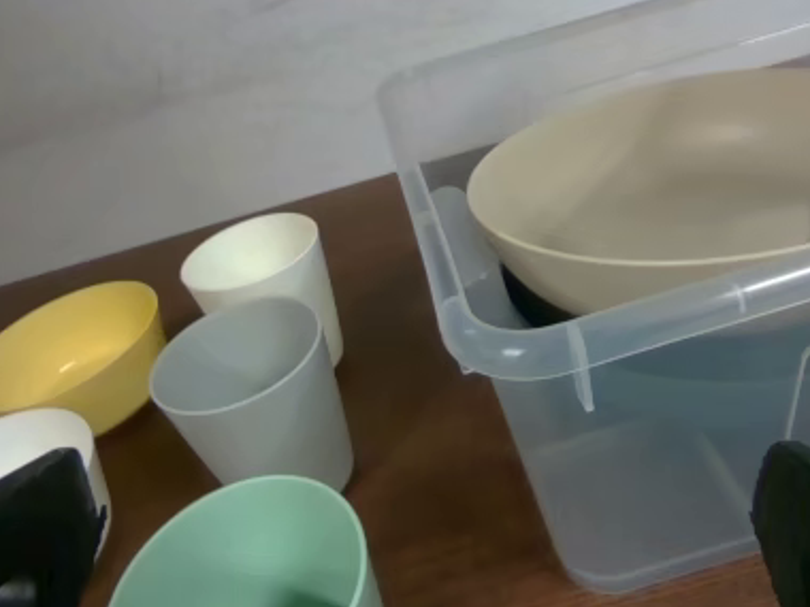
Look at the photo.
Prompt: If a curtain were drawn across the photo starting from the left edge, would the teal cup seen at (256, 556) be hidden before the centre is?
1. yes
2. no
Response: 1

Prompt: If the camera pans right, will the beige bowl seen at (702, 173) drift toward the middle of the frame?
1. yes
2. no
Response: 1

